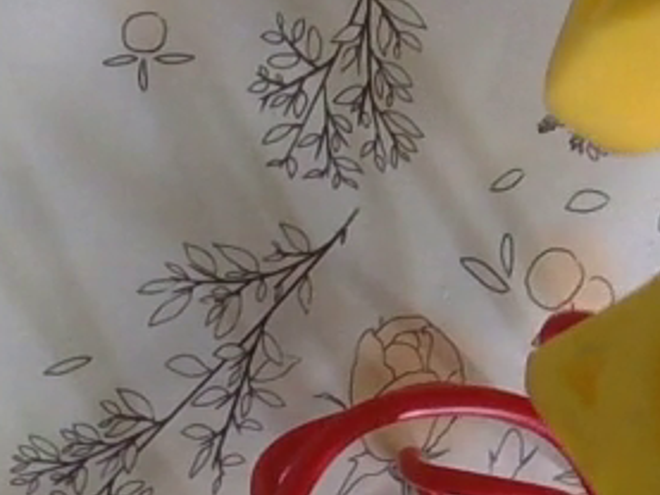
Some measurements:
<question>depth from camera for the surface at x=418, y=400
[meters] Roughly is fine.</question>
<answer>0.11 meters</answer>
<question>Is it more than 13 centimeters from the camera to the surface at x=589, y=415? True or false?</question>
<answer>false</answer>
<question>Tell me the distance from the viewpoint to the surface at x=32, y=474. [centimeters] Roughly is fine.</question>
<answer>11 centimeters</answer>
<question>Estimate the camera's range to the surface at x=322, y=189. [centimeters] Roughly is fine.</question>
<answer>12 centimeters</answer>
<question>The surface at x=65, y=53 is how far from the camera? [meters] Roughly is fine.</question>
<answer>0.12 meters</answer>
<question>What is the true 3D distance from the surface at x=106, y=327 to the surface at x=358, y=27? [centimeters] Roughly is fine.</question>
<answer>5 centimeters</answer>
